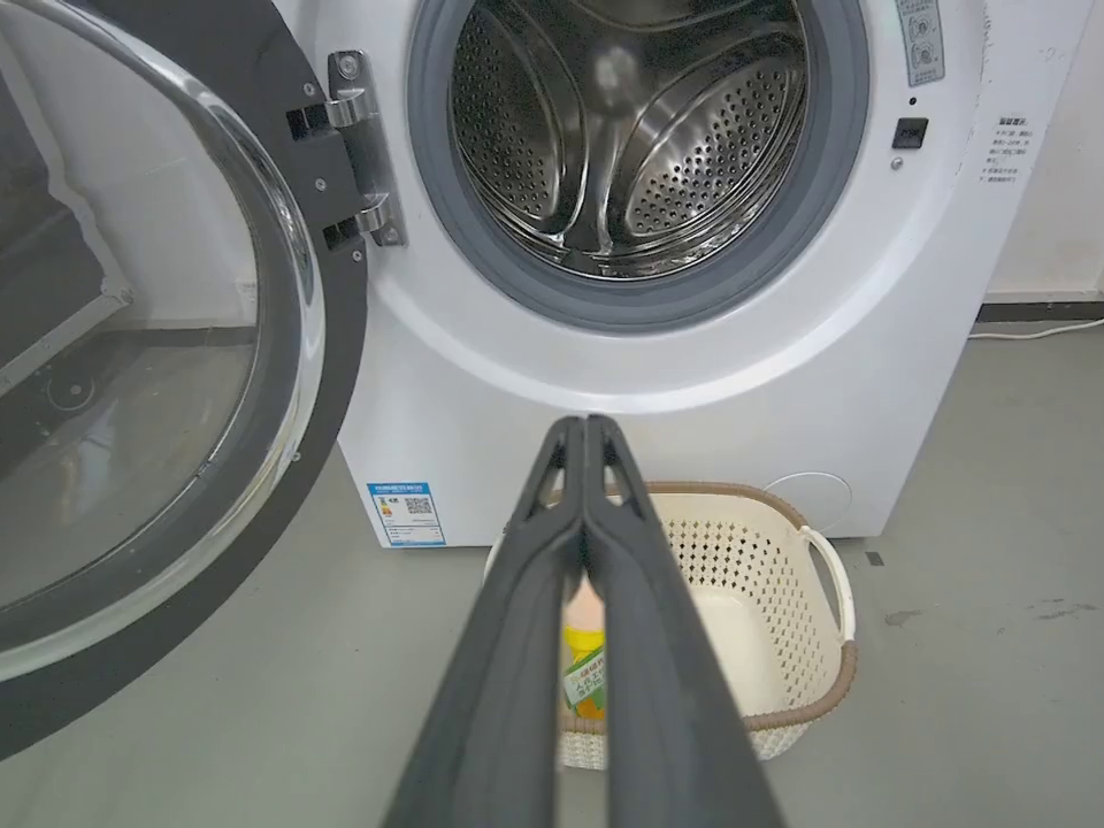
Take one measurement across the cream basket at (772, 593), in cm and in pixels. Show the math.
True span ≈ 22.9 cm
Opposite edges: (727, 485), (823, 716)
Apparent span = √((823 − 727)² + (716 − 485)²) = 250 px
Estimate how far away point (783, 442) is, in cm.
57.3
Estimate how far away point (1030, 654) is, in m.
0.594
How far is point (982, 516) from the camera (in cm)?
74.4
